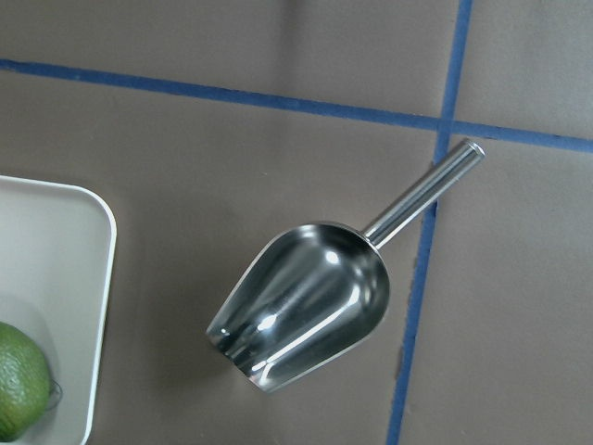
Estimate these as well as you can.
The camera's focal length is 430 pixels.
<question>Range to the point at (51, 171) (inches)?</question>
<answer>Close to 13.3 in.</answer>
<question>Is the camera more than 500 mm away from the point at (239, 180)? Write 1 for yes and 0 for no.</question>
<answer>0</answer>
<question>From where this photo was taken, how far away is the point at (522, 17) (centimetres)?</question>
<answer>I'd say 33.2 cm.</answer>
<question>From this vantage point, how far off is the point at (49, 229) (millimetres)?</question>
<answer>337 mm.</answer>
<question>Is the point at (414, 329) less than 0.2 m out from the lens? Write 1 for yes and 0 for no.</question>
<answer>0</answer>
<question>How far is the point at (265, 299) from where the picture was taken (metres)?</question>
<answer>0.316 m.</answer>
